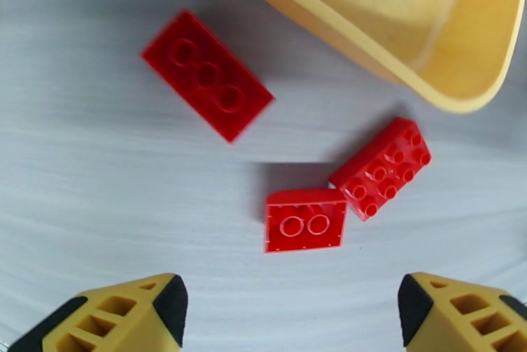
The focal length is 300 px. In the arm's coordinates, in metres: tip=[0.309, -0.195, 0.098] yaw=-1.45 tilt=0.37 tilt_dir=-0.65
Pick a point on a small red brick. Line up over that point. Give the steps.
Small red brick: at (305, 221)
Going straight down, the gripper lands at: (247, 202)
Offset right in the image ≈ 0.029 m
Offset up in the image ≈ -0.005 m
Image right, in the arm's axes = (cos(yaw), sin(yaw)) = (cos(-1.45), sin(-1.45)) = (0.121, -0.993)
Image up, in the arm's axes = (-sin(yaw), cos(yaw)) = (0.993, 0.121)
Move = offset right × image right + offset up × image up = 0.029 × (0.121, -0.993) + (-0.005) × (0.993, 0.121) = (-0.001, -0.029) m
Target = tip + move = (0.309, -0.195) + (-0.001, -0.029) = (0.308, -0.224) m
Length of the move = √((-0.001)² + (-0.029)²) = 0.029 m
Lined up to begin with (within 0.02 m)? 0.029 ≥ 0.02, so no
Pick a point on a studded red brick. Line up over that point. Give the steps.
Studded red brick: at (384, 168)
Going straight down, the gripper lands at: (247, 202)
Offset right in the image ≈ 0.077 m
Offset up in the image ≈ 0.022 m
Image right, in the arm's axes = (cos(yaw), sin(yaw)) = (cos(-1.45), sin(-1.45)) = (0.121, -0.993)
Image up, in the arm's axes = (-sin(yaw), cos(yaw)) = (0.993, 0.121)
Move = offset right × image right + offset up × image up = 0.077 × (0.121, -0.993) + 0.022 × (0.993, 0.121) = (0.031, -0.074) m
Target = tip + move = (0.309, -0.195) + (0.031, -0.074) = (0.340, -0.269) m
Length of the move = √(0.031² + (-0.074)²) = 0.080 m
Lined up to begin with (within 0.02 m)? 0.080 ≥ 0.02, so no
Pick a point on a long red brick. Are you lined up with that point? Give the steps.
Long red brick: at (207, 76)
Going straight down, the gripper lands at: (247, 202)
Offset right in the image ≈ -0.021 m
Offset up in the image ≈ 0.073 m
Image right, in the arm's axes = (cos(yaw), sin(yaw)) = (cos(-1.45), sin(-1.45)) = (0.121, -0.993)
Image up, in the arm's axes = (-sin(yaw), cos(yaw)) = (0.993, 0.121)
Move = offset right × image right + offset up × image up = -0.021 × (0.121, -0.993) + 0.073 × (0.993, 0.121) = (0.070, 0.030) m
Target = tip + move = (0.309, -0.195) + (0.070, 0.030) = (0.379, -0.165) m
Length of the move = √(0.070² + 0.030²) = 0.076 m
Lined up (within 0.02 m)? 0.076 ≥ 0.02, so no
